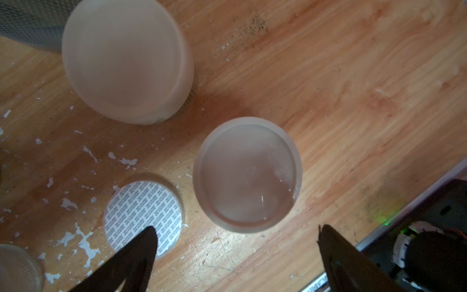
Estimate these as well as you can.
Any idea how wide the round cream lid at pixel column 246, row 174 is?

9 centimeters.

Is the round cream lid at pixel column 246, row 174 or is the wooden counter at pixel column 353, row 101 the farther one from the camera?

The wooden counter.

